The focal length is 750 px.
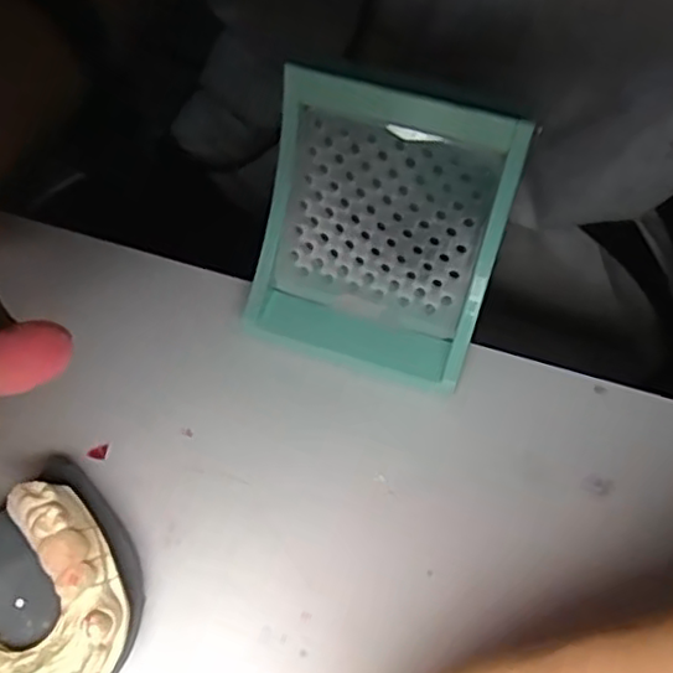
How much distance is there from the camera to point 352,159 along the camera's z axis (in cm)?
24.0

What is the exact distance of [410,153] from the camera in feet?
0.77

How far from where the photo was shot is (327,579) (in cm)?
23.4

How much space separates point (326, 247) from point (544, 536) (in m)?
0.12

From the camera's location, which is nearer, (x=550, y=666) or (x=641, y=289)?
(x=550, y=666)

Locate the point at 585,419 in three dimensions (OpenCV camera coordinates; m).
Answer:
(0.083, 0.028, 0.250)

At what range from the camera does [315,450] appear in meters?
0.25

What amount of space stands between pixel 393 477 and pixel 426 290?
0.06m

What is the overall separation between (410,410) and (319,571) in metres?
0.06

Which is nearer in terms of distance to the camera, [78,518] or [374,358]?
[78,518]

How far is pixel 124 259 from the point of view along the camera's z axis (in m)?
0.28

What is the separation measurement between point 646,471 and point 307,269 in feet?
0.42

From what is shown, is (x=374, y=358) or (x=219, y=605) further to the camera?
(x=374, y=358)

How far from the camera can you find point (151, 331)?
0.880ft

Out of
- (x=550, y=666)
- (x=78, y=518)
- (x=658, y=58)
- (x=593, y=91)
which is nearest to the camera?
(x=550, y=666)

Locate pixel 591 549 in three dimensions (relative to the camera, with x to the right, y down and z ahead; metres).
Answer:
(0.078, 0.065, 0.230)

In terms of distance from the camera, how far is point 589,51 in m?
0.37

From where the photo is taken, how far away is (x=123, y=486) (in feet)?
0.82

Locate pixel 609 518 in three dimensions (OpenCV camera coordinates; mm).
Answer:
(85, 57, 235)

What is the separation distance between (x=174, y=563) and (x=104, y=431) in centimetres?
5.1

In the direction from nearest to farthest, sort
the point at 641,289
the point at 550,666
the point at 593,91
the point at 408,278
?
the point at 550,666
the point at 408,278
the point at 593,91
the point at 641,289

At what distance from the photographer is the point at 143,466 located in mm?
251

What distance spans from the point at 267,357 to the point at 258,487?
0.147 feet
